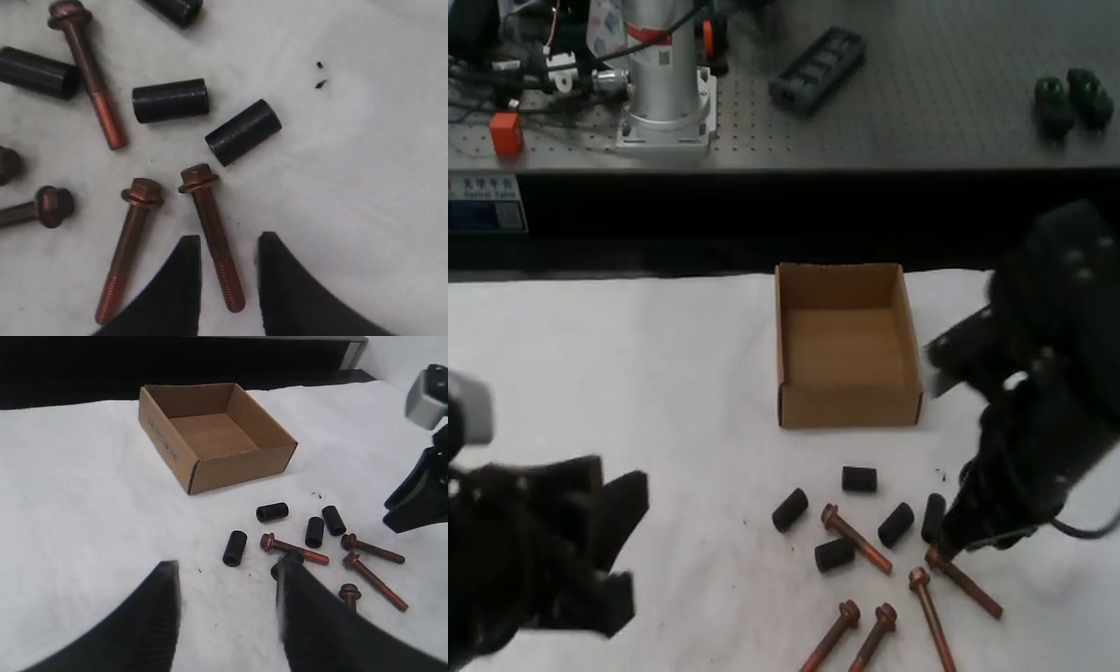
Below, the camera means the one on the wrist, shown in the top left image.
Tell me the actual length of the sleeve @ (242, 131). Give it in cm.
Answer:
roughly 3.2 centimetres
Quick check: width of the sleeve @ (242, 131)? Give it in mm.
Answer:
roughly 16 millimetres
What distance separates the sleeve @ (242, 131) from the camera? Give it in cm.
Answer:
roughly 14.9 centimetres
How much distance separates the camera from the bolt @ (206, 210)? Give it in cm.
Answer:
roughly 15.6 centimetres
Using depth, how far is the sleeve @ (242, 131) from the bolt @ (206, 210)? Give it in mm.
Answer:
roughly 39 millimetres
